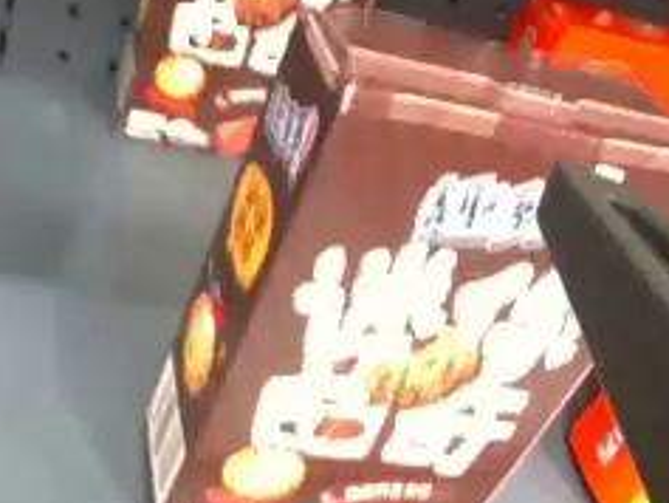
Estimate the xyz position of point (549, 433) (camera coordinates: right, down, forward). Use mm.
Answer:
(75, 66, 363)

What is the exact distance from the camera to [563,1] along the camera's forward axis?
440 mm

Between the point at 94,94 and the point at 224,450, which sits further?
the point at 94,94

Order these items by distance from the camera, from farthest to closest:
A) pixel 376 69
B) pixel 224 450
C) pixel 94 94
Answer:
pixel 94 94 → pixel 224 450 → pixel 376 69

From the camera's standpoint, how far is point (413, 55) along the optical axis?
197mm

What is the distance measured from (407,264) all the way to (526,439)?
72 millimetres

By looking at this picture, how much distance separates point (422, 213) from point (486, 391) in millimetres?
60

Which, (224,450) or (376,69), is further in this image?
(224,450)

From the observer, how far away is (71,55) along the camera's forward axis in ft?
1.38

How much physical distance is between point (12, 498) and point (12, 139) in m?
0.18

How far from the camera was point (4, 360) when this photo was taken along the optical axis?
0.940ft

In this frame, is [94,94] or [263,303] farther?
[94,94]

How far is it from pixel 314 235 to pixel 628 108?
0.07 meters

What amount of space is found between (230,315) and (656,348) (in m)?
0.13

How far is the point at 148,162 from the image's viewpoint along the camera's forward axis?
0.40 m

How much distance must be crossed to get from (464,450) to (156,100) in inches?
8.62

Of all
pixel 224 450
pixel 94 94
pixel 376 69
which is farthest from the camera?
pixel 94 94

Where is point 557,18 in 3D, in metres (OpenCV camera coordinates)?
(0.092, -0.101, 0.422)

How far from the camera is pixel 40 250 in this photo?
0.33 meters

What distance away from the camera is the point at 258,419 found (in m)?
0.23

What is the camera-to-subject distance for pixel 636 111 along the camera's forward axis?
8.51 inches

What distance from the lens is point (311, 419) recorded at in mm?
235

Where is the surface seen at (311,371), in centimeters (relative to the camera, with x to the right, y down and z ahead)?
(-0.7, 2.8, 22.5)
